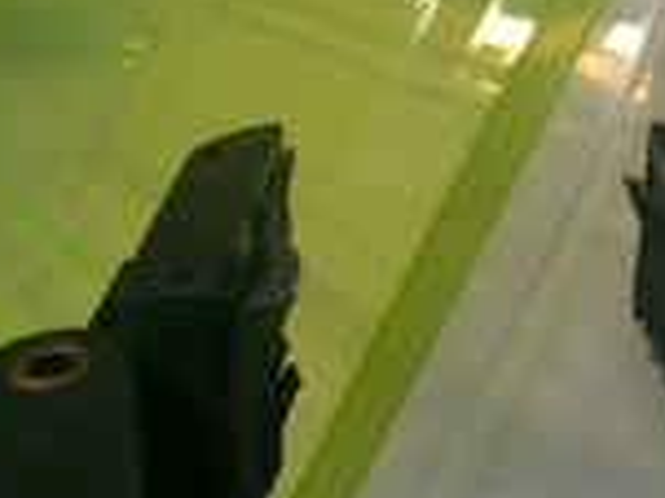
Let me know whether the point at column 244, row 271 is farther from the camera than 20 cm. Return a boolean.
false
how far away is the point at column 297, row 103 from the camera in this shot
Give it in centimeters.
17.8 cm
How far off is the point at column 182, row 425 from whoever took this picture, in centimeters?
7.5 cm
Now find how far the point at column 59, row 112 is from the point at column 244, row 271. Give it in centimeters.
13.4 cm
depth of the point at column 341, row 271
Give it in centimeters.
16.4 cm
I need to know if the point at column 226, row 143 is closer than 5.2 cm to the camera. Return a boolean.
false
